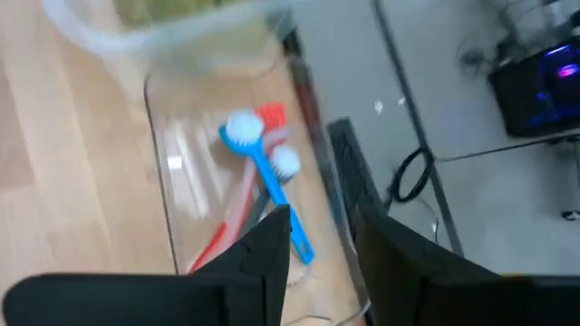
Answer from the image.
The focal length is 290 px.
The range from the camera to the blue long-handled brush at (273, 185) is 13 inches.
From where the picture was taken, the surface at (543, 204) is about 76 inches away.
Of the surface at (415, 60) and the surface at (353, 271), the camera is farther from the surface at (415, 60).
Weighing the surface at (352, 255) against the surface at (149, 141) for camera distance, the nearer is the surface at (149, 141).
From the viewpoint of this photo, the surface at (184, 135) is 13 inches away.
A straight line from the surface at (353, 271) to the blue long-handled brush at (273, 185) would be 7 inches long.
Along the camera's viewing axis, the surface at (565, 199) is 79 inches out.
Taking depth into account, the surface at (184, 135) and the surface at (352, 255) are 10 inches apart.
